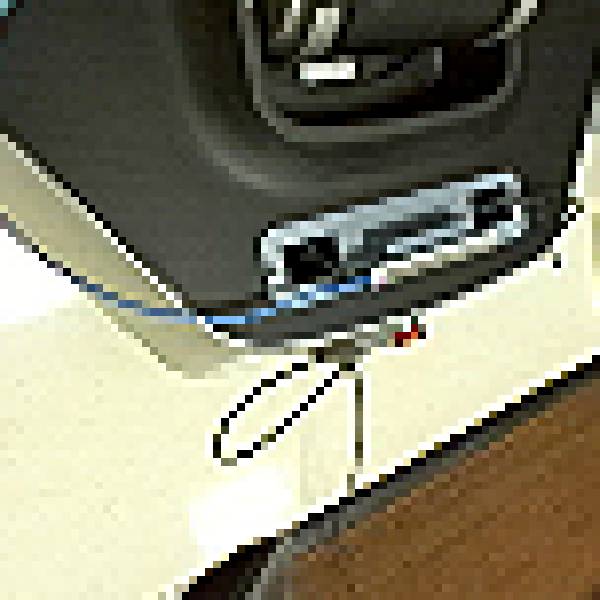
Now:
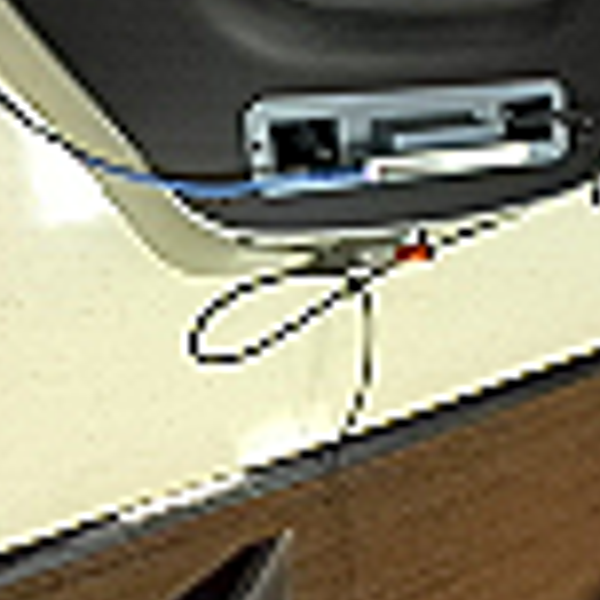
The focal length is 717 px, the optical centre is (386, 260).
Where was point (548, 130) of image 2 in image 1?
[509, 212]
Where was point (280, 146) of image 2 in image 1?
[289, 264]
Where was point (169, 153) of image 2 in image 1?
[201, 289]
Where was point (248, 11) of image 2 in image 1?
[255, 157]
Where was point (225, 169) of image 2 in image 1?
[247, 294]
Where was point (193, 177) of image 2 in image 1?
[227, 308]
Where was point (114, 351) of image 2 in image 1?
[115, 456]
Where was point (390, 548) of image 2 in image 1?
out of view
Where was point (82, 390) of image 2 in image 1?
[89, 499]
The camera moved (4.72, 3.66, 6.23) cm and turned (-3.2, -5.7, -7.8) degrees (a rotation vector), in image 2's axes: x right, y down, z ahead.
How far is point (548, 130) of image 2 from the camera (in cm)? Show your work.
In image 1: (509, 212)
Lens distortion: small
With the camera's turn undone = (509, 212) rotated by (3.2, 5.7, 7.8) degrees = (593, 193)
Disparity in y = 193 - 130 = 63 px
Pixels from centre = 193 - 260 = -67 px
Depth = (focal length × move down - pixels from centre × move ahead) / disparity = (717 × 3.66 - (-67) × 6.23) / 63 = (2624.22 - (-417.41)) / 63 = 3041.63 / 63 = 48.3 cm
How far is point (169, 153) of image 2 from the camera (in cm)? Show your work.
In image 1: (201, 289)
Lens distortion: small
With the camera's turn undone = (201, 289) rotated by (3.2, 5.7, 7.8) degrees = (276, 229)
Disparity in x = 276 - 169 = 107 px
Pixels from centre = 276 - 386 = -110 px
Depth = (focal length × move right - pixels from centre × move ahead) / disparity = (717 × 4.72 - (-110) × 6.23) / 107 = (3384.24 - (-685.3)) / 107 = 4069.54 / 107 = 38.0 cm
